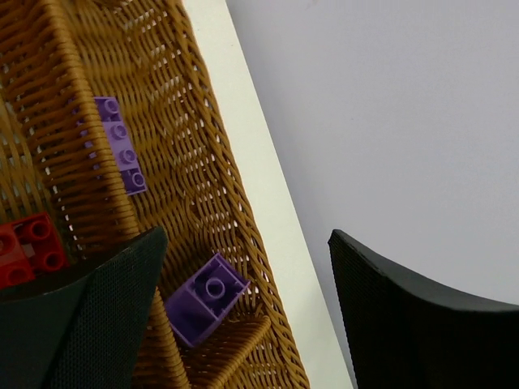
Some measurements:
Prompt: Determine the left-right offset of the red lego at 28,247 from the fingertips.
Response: left by 10.1 centimeters

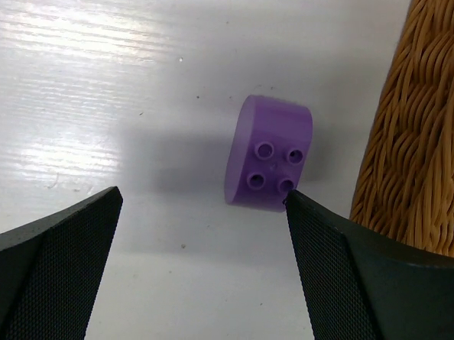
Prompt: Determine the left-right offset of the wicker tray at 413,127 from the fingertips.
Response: right by 11.3 centimeters

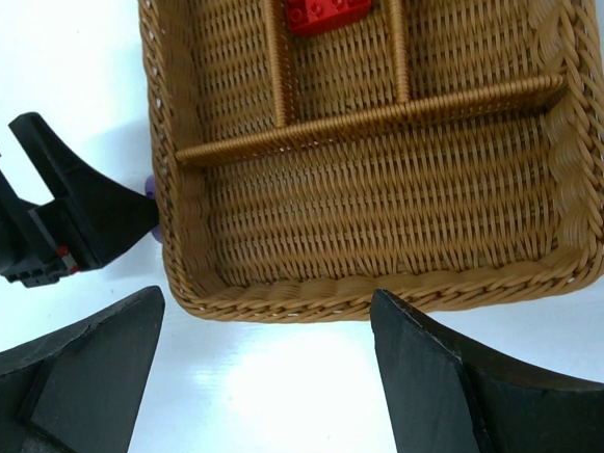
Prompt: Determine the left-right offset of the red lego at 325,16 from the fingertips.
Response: right by 3.8 centimeters

